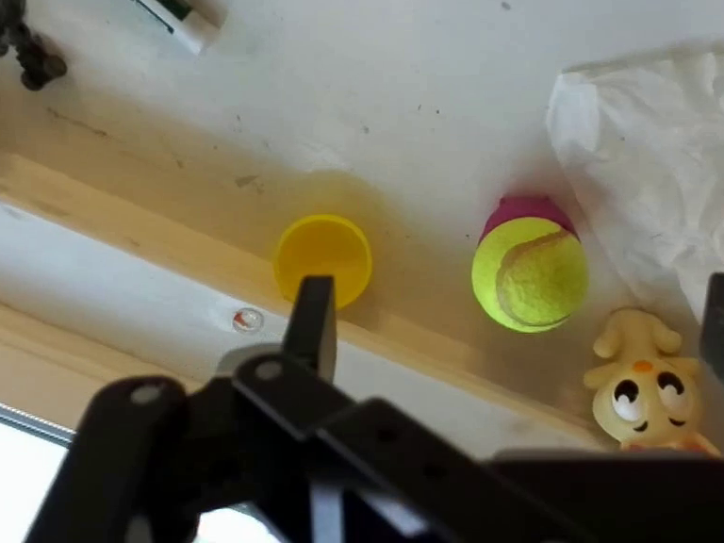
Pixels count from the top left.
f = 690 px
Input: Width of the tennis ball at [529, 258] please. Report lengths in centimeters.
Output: Looks like 6 centimeters.
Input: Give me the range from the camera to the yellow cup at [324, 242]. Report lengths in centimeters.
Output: 43 centimeters or so.
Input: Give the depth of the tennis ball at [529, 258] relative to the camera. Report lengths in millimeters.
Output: Roughly 355 millimeters from the viewpoint.
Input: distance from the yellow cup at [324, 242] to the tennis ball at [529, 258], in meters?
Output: ~0.13 meters
